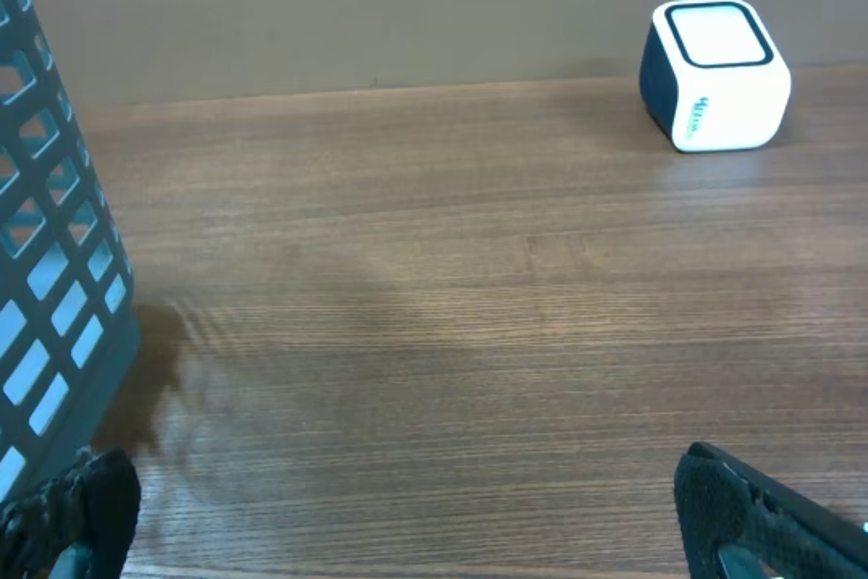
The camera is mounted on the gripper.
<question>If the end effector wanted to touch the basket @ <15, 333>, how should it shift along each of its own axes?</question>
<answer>left: 159 millimeters; down: 36 millimeters; forward: 109 millimeters</answer>
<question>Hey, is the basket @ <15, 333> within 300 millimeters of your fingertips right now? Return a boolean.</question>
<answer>true</answer>
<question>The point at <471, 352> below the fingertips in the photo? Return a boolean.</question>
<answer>false</answer>
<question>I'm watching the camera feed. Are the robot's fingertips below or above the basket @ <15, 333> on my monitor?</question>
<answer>below</answer>
